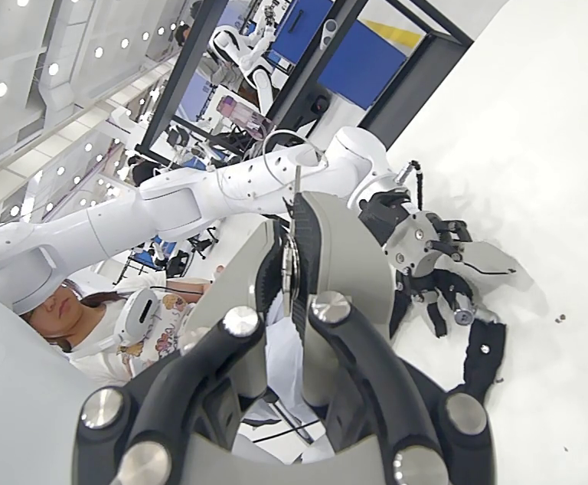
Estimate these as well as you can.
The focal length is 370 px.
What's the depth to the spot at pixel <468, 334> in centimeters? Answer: 40 cm
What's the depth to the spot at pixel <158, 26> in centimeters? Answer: 545 cm
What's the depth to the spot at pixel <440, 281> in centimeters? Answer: 42 cm
